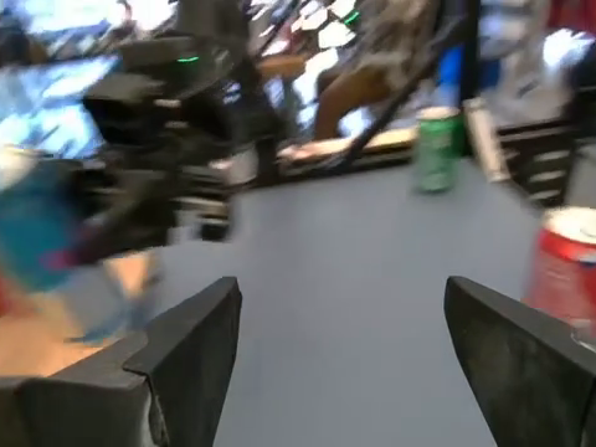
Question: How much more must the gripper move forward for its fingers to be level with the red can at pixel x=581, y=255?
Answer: 18.9 centimeters.

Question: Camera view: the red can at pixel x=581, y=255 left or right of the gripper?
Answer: Right.

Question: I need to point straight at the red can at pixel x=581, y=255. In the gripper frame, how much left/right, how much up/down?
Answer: Right by 20.4 centimeters, down by 7.1 centimeters.

